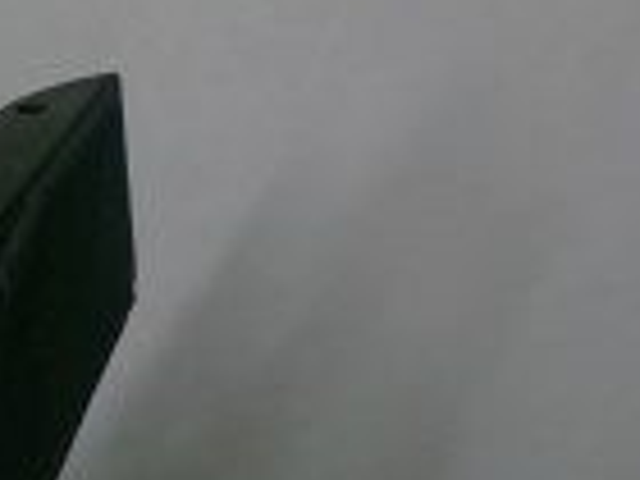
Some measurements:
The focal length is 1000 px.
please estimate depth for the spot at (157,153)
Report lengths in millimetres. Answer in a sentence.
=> From the lens, the spot at (157,153) is about 145 millimetres away.
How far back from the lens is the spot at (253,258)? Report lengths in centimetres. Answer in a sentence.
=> The spot at (253,258) has a depth from the camera of 14.1 centimetres.
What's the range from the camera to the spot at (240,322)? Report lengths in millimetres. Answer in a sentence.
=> The distance between the lens and the spot at (240,322) is 138 millimetres.
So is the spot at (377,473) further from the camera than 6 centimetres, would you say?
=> yes
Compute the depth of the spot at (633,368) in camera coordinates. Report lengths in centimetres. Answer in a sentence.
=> Looking through the camera, the spot at (633,368) is about 14.1 centimetres away.
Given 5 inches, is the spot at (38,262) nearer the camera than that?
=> yes
